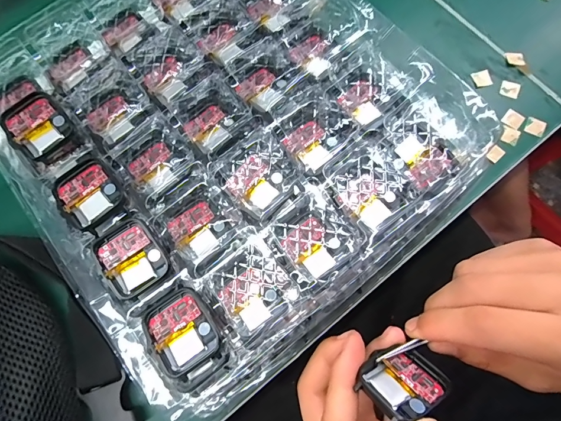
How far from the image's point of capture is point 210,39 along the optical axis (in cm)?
24.5

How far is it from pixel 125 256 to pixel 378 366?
16.4 centimetres

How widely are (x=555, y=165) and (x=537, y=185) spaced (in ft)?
0.29

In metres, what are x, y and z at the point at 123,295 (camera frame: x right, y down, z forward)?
(-0.096, 0.052, 0.201)

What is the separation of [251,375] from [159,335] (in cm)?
7.0

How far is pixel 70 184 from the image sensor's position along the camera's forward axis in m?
0.21

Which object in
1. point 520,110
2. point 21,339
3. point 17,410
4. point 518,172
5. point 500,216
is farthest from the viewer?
point 500,216

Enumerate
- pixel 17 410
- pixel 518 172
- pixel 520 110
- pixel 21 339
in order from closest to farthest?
pixel 17 410
pixel 21 339
pixel 520 110
pixel 518 172

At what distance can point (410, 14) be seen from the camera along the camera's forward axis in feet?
1.08

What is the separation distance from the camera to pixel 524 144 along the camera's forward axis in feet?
0.95

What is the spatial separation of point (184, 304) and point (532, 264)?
20.1cm

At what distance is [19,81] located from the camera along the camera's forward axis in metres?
0.25

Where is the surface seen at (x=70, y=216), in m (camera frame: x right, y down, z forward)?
(-0.134, 0.004, 0.210)

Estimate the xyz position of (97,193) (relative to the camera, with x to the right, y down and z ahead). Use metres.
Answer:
(-0.120, -0.011, 0.217)

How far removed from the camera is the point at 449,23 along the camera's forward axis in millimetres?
322

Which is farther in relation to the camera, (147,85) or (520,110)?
(520,110)

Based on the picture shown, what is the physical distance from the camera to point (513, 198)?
88.3cm

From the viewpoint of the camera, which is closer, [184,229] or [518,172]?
[184,229]

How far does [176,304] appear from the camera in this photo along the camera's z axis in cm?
20.0

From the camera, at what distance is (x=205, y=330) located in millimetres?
191

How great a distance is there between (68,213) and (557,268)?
0.28m

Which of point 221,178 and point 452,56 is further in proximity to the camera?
point 452,56

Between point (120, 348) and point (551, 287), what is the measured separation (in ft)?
0.78
